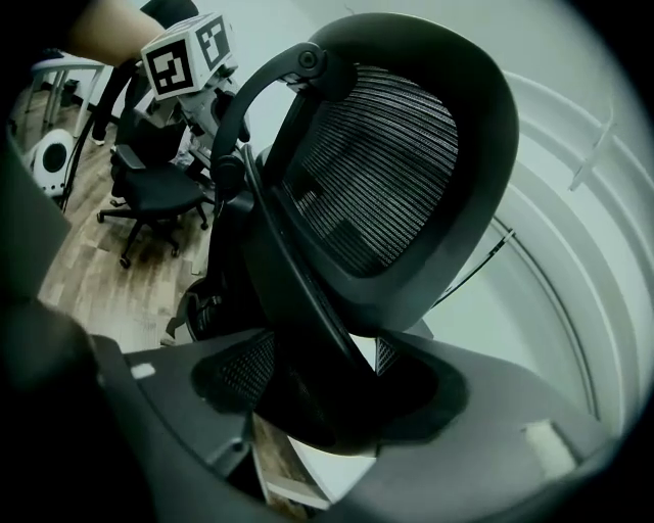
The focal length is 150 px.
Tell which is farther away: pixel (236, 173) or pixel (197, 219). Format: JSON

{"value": "pixel (197, 219)"}

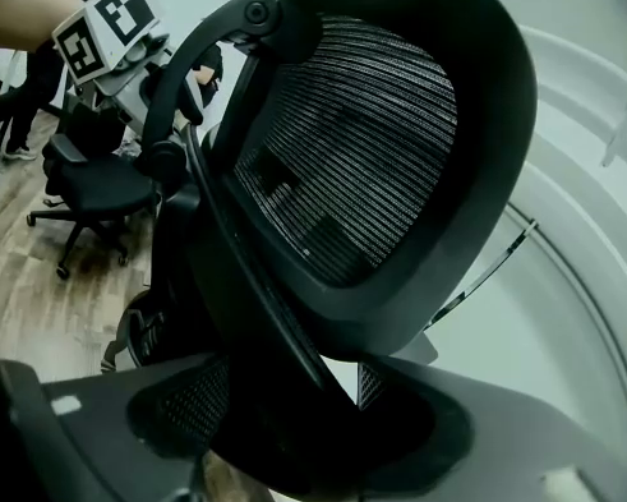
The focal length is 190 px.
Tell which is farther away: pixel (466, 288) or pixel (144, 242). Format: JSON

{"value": "pixel (144, 242)"}

